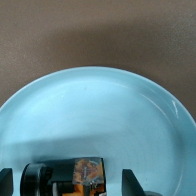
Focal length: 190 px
The left-right offset of the orange switch @ (77, 186) with respect to the end effector is 0.9 cm right.
The separation between the fingertips and the blue plate @ (163, 136) measures 9.0 cm.
